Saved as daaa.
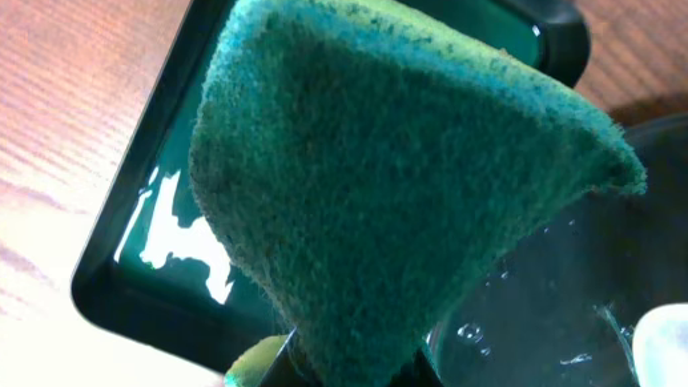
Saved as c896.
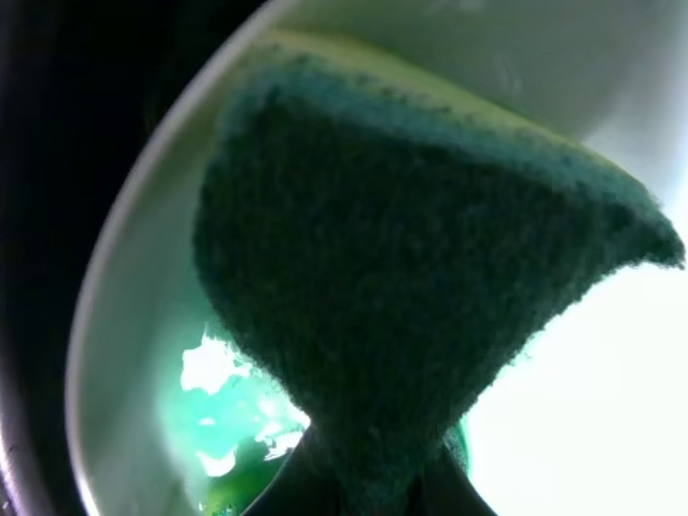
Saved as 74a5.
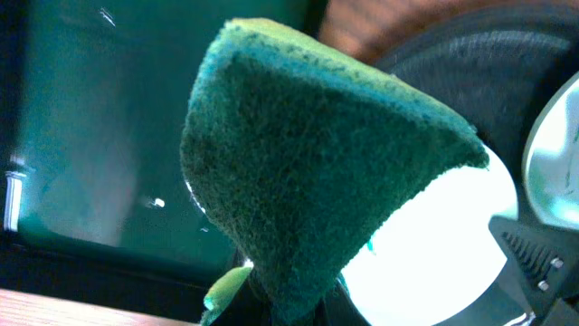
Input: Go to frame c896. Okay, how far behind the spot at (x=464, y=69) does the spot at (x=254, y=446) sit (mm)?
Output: Just about 25 mm.
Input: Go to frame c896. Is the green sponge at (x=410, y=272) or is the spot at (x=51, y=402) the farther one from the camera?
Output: The spot at (x=51, y=402) sits farther back.
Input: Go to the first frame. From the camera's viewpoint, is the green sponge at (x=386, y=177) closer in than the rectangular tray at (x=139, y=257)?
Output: Yes
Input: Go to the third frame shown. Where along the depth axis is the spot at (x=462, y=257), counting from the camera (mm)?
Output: Close to 271 mm.
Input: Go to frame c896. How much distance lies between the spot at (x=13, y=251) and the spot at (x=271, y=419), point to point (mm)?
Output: Just about 59 mm.
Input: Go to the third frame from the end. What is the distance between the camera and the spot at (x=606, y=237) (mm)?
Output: Looks like 291 mm.
